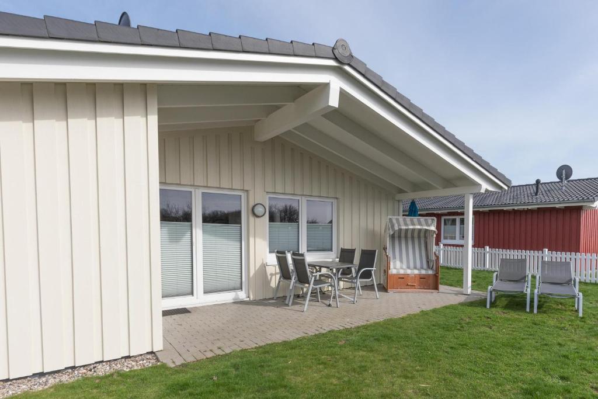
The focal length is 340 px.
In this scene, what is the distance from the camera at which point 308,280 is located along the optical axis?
19.2ft

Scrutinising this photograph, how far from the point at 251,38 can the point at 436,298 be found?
19.8 ft

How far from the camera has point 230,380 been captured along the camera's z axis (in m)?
3.18

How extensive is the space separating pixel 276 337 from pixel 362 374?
4.74 ft

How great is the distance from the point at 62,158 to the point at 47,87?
66 cm

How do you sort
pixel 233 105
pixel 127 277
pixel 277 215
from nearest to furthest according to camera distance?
pixel 127 277 → pixel 233 105 → pixel 277 215

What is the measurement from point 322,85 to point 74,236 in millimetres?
3381

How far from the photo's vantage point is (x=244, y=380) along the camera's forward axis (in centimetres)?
320

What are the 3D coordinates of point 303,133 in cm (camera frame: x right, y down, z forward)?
(8, -127, 653)

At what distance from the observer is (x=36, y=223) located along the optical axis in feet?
10.3

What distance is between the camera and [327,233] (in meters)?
7.95

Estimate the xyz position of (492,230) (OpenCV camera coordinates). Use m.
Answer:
(7.94, 1.27, 13.92)

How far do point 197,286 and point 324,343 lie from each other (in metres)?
2.85

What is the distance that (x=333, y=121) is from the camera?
19.1 ft

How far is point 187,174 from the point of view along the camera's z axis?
590 cm

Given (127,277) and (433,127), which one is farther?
(433,127)

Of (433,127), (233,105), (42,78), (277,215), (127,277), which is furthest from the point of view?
(277,215)

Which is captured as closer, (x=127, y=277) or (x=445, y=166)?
(x=127, y=277)

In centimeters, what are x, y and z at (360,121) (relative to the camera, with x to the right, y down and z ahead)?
(106, -135, 584)

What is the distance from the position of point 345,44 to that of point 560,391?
14.5ft

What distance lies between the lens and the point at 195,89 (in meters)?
4.43

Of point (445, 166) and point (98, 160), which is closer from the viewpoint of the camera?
point (98, 160)

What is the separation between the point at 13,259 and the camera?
3.04 metres
